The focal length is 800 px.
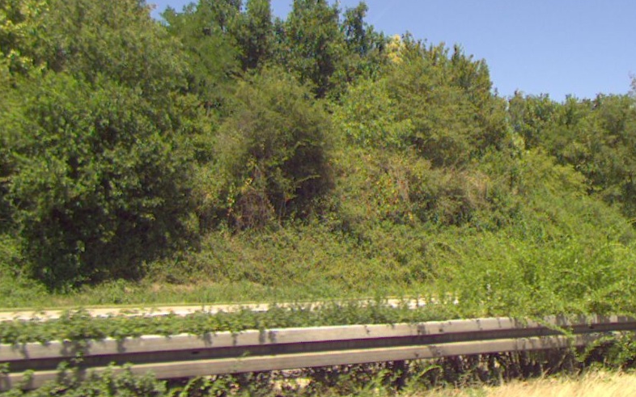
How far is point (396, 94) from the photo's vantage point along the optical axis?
4072cm

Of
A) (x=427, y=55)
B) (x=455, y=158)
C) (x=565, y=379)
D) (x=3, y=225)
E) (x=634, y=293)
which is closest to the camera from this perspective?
(x=565, y=379)

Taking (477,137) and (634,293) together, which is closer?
(634,293)

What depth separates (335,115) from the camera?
35.7 meters

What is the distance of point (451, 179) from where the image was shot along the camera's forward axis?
35.4 meters

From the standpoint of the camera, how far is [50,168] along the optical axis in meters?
24.1

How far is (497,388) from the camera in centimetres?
632

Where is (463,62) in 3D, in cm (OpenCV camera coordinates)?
(866, -773, 4710)

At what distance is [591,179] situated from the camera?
55.1m

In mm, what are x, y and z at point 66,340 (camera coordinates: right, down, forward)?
(-1679, 921, 5422)

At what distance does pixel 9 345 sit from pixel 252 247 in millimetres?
24764

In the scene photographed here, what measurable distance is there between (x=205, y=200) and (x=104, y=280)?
4825 mm

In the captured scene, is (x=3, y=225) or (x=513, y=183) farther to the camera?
(x=513, y=183)

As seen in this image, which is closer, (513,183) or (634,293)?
(634,293)

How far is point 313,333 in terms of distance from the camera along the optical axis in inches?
246

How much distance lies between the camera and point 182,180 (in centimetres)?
2831

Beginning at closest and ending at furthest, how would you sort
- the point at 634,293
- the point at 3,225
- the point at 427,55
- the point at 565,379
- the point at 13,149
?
the point at 565,379, the point at 634,293, the point at 13,149, the point at 3,225, the point at 427,55

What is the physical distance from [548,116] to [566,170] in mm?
23562

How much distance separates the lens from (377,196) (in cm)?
3378

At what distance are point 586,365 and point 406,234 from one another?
2495 centimetres

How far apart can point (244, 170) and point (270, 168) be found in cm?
98

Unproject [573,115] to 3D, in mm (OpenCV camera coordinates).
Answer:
(20046, -6247, 61615)

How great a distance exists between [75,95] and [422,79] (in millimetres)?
18784
